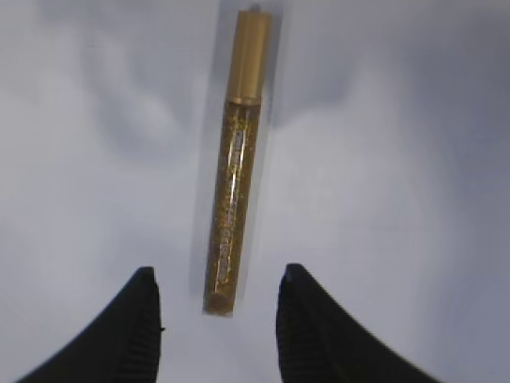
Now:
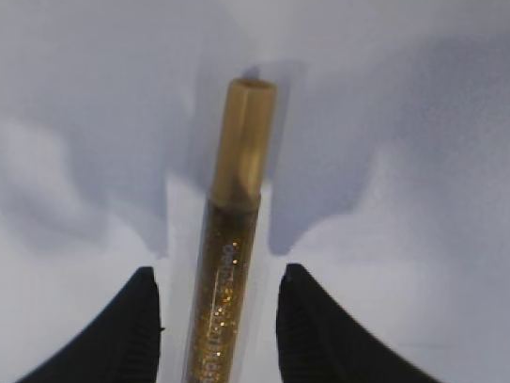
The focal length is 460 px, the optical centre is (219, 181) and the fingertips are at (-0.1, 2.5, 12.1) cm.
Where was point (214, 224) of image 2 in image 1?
[228, 115]
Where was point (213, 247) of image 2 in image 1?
[227, 134]
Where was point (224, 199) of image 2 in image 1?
[236, 96]
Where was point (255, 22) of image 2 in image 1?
out of view
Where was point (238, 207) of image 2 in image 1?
[245, 102]
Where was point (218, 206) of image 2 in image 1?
[231, 101]
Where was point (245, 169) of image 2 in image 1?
[250, 74]
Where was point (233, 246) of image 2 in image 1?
[242, 131]
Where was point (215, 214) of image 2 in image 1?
[229, 108]
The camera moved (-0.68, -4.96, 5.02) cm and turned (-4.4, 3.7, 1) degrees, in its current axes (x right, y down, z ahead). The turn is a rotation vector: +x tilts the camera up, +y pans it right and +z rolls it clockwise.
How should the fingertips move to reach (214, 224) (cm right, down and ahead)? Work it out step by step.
Same point in image 1: (228, 115)
Lens distortion: small
With the camera's turn undone = (228, 115) rotated by (4.4, -3.7, -1) degrees = (197, 78)
Parallax in y = 78 - 224 = -146 px
Pixels from centre = 78 - 181 = -103 px
Depth = (focal length * move down - pixels from centre * move ahead) / parallax = (460 * (-4.96) - (-103) * 5.02) / (-146) = (-2281.6 - (-517.06)) / (-146) = -1764.54 / (-146) = 12.1 cm
Right of the camera = (x - centre x) * depth / focal length = (214 - 219) * 12.1 / 460 = -0.1 cm
Down from the camera = (y - centre y) * depth / focal length = (224 - 181) * 12.1 / 460 = 1.1 cm
Offset = (right, down, depth) - fingertips = (-0.1, 1.1, 12.1) - (-0.1, 2.5, 12.1) = (0.0, -1.4, 0.0) cm
Between the fingers? maybe
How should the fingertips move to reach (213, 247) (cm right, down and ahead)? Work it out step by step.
Same point in image 1: (227, 134)
Lens distortion: small
With the camera's turn undone = (227, 134) rotated by (4.4, -3.7, -1) degrees = (196, 98)
Parallax in y = 98 - 247 = -149 px
Pixels from centre = 98 - 181 = -83 px
Depth = (focal length * move down - pixels from centre * move ahead) / parallax = (460 * (-4.96) - (-83) * 5.02) / (-149) = (-2281.6 - (-416.66)) / (-149) = -1864.94 / (-149) = 12.5 cm
Right of the camera = (x - centre x) * depth / focal length = (213 - 219) * 12.5 / 460 = -0.2 cm
Down from the camera = (y - centre y) * depth / focal length = (247 - 181) * 12.5 / 460 = 1.8 cm
Offset = (right, down, depth) - fingertips = (-0.2, 1.8, 12.5) - (-0.1, 2.5, 12.1) = (-0.1, -0.7, 0.4) cm
Between the fingers? maybe
